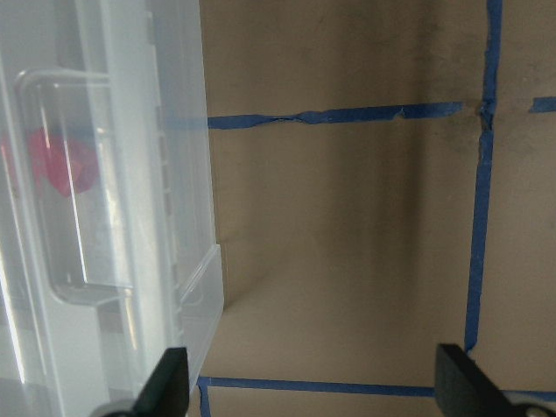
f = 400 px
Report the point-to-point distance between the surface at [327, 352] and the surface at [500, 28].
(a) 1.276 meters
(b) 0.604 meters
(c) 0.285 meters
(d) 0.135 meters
c
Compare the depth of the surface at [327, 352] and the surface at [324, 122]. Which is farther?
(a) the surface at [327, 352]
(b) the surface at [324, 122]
a
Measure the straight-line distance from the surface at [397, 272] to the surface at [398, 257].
0.013 meters
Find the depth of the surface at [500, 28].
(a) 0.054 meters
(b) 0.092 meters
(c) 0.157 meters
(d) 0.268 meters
d
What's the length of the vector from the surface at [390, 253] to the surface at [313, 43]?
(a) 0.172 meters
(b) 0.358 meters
a
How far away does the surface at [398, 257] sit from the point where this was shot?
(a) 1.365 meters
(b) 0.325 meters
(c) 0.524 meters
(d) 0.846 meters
b
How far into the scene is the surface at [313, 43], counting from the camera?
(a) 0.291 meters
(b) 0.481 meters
a
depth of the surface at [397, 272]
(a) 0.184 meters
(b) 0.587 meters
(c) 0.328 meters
c
